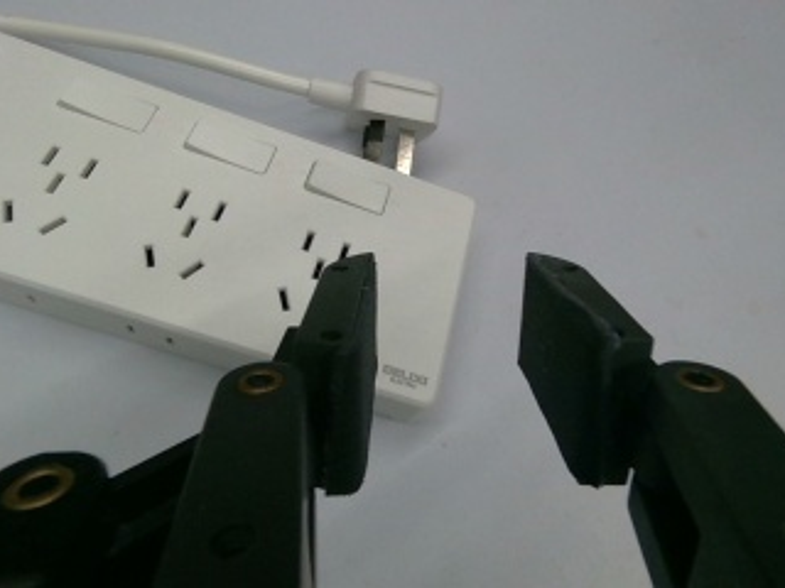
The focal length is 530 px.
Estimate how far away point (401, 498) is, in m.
0.181
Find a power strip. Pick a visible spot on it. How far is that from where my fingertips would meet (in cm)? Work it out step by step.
Where the fingertips would meet: pixel (460, 329), depth ≈ 11.4 cm
Power strip: pixel (106, 204), depth ≈ 17.2 cm
Forward = object depth - fingertip depth = 17.2 - 11.4 = 5.8 cm
Right of the fingertips ≈ -11.0 cm
Down from the fingertips ≈ -3.7 cm
Total distance = sqrt(forward^2 + right^2 + down^2) = sqrt(5.8^2 + (-11.0)^2 + (-3.7)^2) = 13.0 cm
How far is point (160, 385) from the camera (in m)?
0.177
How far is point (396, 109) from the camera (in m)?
0.209
